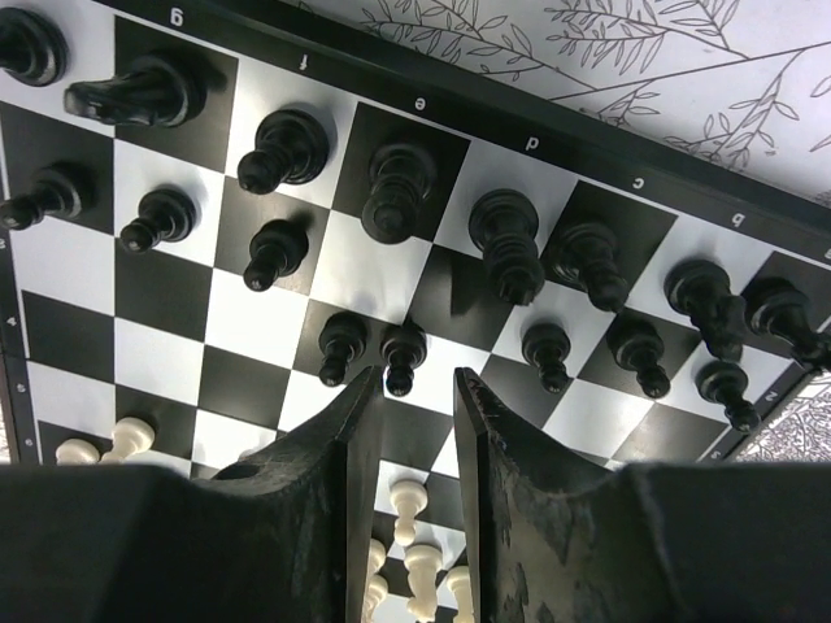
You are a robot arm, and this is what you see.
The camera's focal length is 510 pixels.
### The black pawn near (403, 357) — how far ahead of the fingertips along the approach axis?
0.6 inches.

